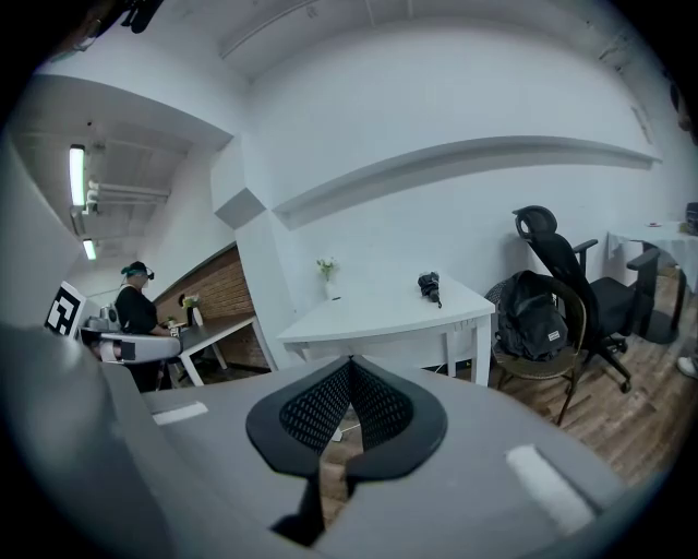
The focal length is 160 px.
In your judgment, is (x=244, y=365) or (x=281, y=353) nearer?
(x=281, y=353)

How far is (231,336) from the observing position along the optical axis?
5.647ft

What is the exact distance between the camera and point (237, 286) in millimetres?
1531

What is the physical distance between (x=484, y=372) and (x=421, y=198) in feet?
3.026

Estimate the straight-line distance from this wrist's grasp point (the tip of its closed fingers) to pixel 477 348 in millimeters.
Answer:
553

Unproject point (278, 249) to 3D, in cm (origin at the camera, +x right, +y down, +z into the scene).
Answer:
(-47.9, -18.7, 104.1)

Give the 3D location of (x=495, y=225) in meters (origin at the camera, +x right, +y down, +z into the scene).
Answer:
(0.862, -0.309, 0.767)

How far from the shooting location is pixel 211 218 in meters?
1.310

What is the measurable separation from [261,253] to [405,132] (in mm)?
1181

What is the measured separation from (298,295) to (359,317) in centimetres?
61.9

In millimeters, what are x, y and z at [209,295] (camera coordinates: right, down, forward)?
(-1818, 232, 1750)

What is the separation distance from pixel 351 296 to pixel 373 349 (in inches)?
18.41

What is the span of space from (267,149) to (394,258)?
119.5 cm

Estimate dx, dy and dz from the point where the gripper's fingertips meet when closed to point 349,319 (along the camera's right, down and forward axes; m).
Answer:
(0.004, 0.116, 0.546)

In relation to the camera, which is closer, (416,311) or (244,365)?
(416,311)

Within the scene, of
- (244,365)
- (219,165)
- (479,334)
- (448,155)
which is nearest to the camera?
(479,334)

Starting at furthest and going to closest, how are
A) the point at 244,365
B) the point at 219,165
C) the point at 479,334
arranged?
the point at 244,365 → the point at 219,165 → the point at 479,334

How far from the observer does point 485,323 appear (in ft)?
1.326

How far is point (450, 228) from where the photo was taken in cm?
86.0

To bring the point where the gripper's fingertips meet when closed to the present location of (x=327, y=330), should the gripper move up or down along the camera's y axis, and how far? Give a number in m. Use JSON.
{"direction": "down", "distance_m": 0.143}

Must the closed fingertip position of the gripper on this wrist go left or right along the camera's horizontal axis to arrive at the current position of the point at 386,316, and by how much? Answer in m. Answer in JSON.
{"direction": "right", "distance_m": 0.138}

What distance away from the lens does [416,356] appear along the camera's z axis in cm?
108.1

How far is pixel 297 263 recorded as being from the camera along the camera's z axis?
117.5cm

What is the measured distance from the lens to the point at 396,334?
1.600ft

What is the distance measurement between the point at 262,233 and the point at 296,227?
24.8 cm

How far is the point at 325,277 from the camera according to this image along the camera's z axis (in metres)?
1.135

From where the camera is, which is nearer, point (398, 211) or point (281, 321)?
point (398, 211)
